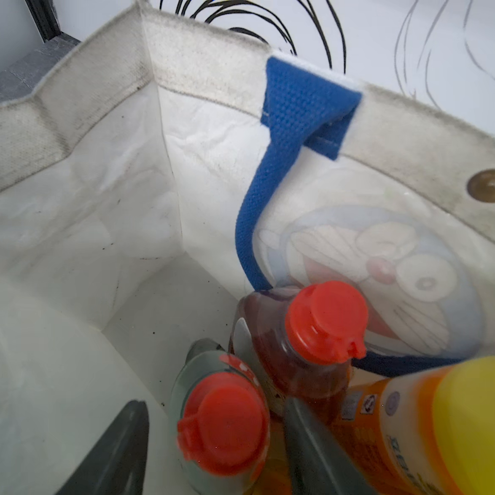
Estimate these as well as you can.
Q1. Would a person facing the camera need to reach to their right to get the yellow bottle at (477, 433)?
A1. No

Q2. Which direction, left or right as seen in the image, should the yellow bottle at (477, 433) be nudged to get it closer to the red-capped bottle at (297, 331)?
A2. Left

